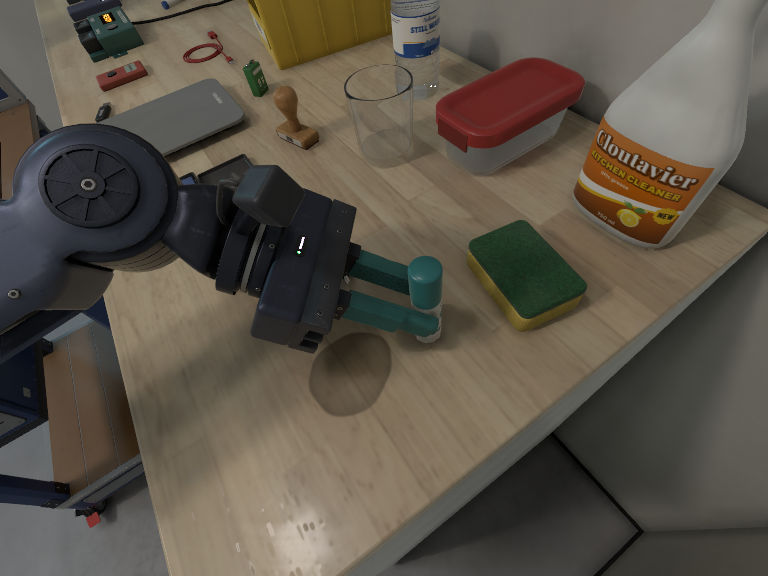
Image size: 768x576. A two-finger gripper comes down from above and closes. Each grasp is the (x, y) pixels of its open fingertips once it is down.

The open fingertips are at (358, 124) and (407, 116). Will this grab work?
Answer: No

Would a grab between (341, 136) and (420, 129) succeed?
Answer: No

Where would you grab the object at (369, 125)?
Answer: [[345, 125], [420, 114]]

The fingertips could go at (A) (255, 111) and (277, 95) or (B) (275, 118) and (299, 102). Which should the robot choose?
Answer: B

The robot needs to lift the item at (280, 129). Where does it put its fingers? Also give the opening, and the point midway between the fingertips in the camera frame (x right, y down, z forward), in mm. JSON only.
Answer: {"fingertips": [[275, 120], [300, 102]], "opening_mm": 48, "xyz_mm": [-129, -238, 498]}

